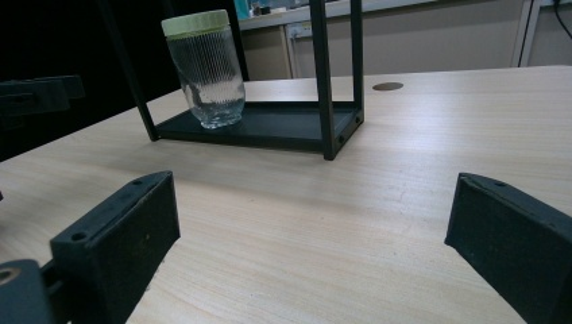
Comparing the jar at x=205, y=66 and the spot at pixel x=119, y=216, the smaller distance from the camera belongs to the spot at pixel x=119, y=216.
The spot at pixel x=192, y=199 sits 11.0 inches from the camera.
A string stretched from the jar at x=205, y=66 to the spot at pixel x=186, y=304 would measure 10.4 inches.
The z-distance from the camera to the spot at pixel x=186, y=304 is 6.9 inches.
The z-distance from the camera to the spot at pixel x=428, y=51 is 59.5 inches.
